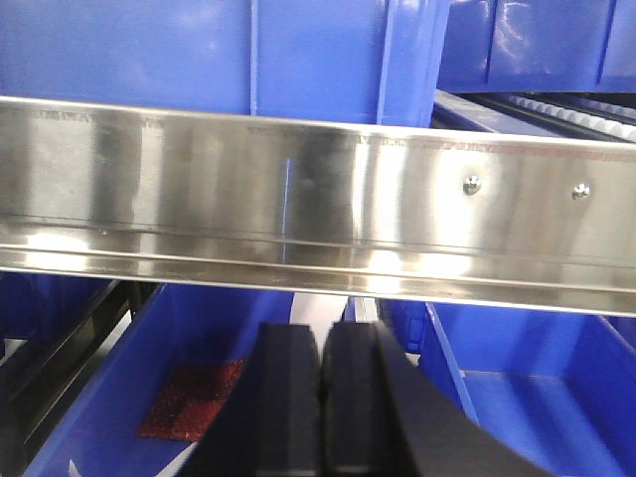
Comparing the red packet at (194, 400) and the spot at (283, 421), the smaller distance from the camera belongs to the spot at (283, 421).
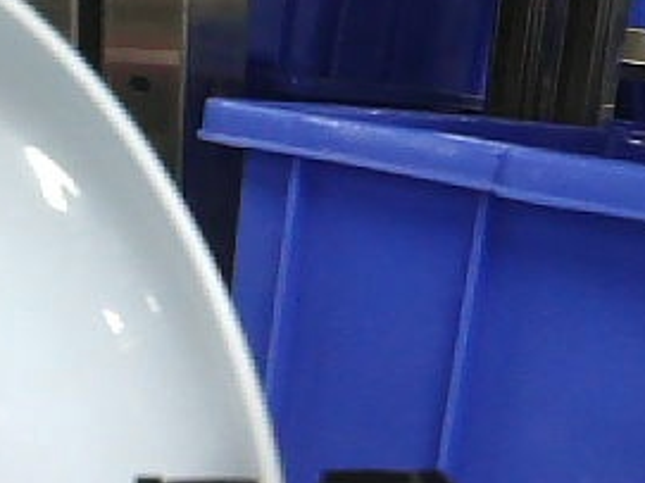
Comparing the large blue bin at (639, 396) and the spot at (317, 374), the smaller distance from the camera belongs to the large blue bin at (639, 396).
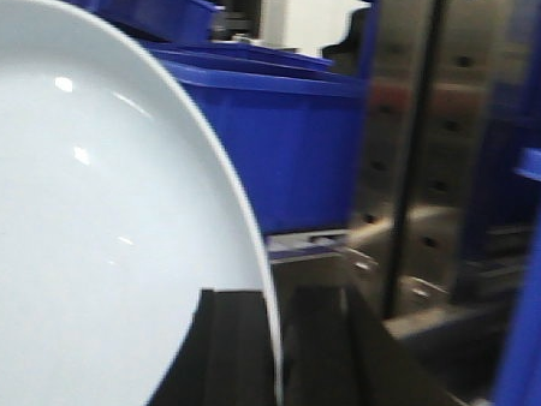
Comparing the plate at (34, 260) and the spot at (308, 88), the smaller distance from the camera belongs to the plate at (34, 260).
